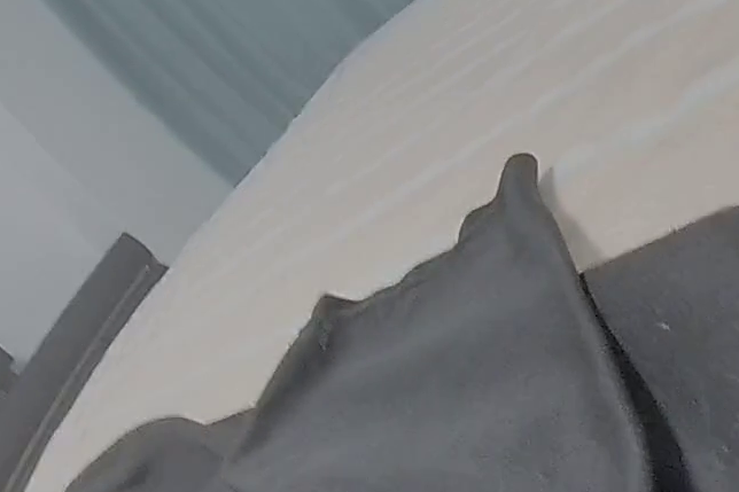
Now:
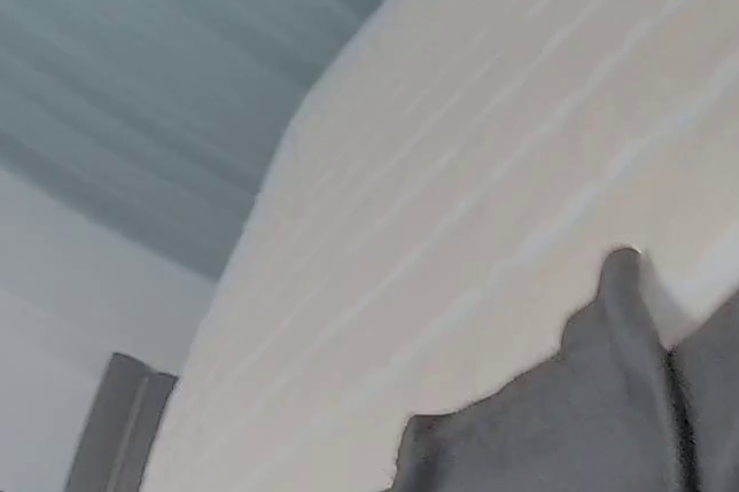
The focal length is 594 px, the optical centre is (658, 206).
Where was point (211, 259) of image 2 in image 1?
[238, 168]
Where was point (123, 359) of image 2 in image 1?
[131, 242]
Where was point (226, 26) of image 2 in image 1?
out of view
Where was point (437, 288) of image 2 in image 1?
[376, 247]
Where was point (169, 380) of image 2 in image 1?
[161, 269]
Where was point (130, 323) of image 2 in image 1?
[146, 209]
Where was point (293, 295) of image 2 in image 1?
[275, 221]
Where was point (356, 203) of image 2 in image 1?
[355, 149]
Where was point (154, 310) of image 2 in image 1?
[172, 201]
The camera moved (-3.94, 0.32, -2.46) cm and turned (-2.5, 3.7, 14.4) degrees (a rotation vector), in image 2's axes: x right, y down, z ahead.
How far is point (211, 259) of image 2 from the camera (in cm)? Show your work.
In image 1: (238, 168)
Lens distortion: too large to triangulate
Depth by eye ≈ 204.8 cm
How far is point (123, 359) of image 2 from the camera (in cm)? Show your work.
In image 1: (131, 242)
Lens distortion: too large to triangulate
Depth by eye ≈ 165.9 cm
